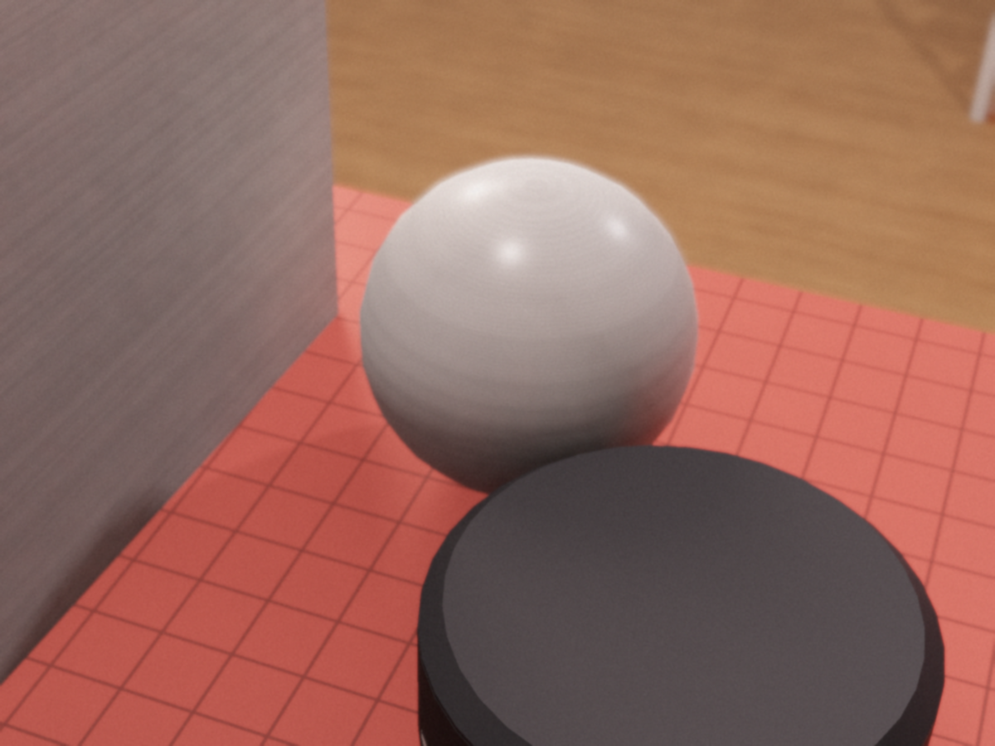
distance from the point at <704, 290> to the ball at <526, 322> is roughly 11.3 centimeters
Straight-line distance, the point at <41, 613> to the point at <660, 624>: 11.5 centimeters.
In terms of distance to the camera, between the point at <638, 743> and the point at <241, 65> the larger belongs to the point at <241, 65>.
